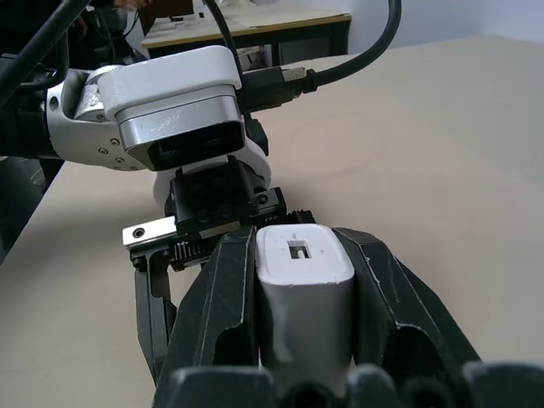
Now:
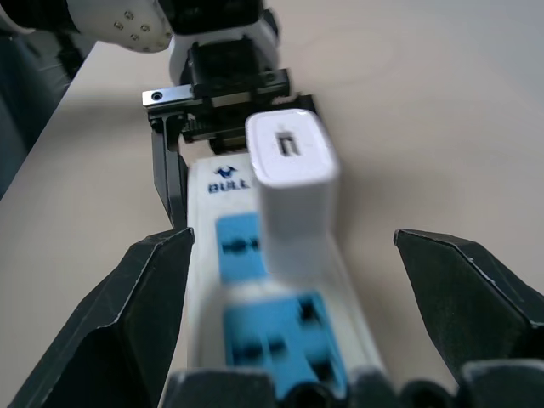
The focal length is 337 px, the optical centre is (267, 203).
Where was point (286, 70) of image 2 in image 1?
[278, 190]
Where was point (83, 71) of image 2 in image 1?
[58, 182]
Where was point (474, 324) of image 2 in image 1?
on the gripper
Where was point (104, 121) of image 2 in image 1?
[79, 240]
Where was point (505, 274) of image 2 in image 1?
on the gripper
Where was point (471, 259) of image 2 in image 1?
on the gripper
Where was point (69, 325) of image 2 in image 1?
on the gripper
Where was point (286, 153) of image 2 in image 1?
moved
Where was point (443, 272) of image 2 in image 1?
on the gripper
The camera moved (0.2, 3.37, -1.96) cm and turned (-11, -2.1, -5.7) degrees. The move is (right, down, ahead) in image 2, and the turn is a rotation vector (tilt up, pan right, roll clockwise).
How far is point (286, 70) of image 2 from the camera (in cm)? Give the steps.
Same point in image 1: (278, 190)
Lens distortion: small
With the camera's turn undone = (278, 190) rotated by (11, 2.1, 5.7) degrees = (295, 126)
Parallax in y = 126 - 70 = 56 px
Pixels from centre = 126 - 203 = -77 px
Depth = (focal length * move down - pixels from centre * move ahead) / parallax = (337 * 3.37 - (-77) * (-1.96)) / 56 = (1135.69 - 150.92) / 56 = 984.77 / 56 = 17.6 cm
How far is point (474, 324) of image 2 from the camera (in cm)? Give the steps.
Same point in image 1: it moves with the camera, so can't triangulate
Depth by eye ≈ 6.9 cm
